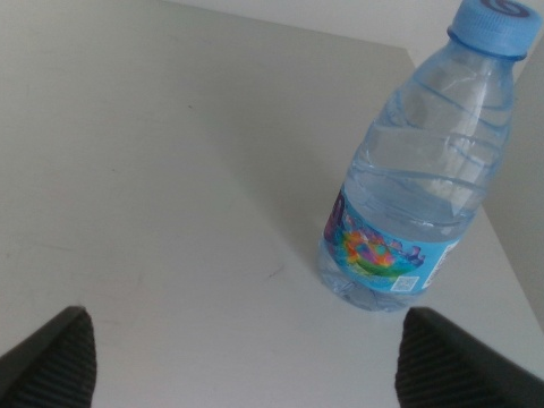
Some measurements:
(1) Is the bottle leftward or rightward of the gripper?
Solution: right
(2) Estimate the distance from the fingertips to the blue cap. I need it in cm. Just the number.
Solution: 15.9
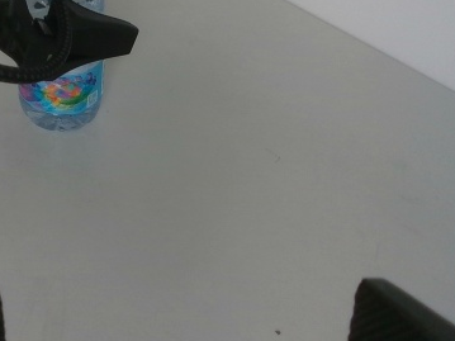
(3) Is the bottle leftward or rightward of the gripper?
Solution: left
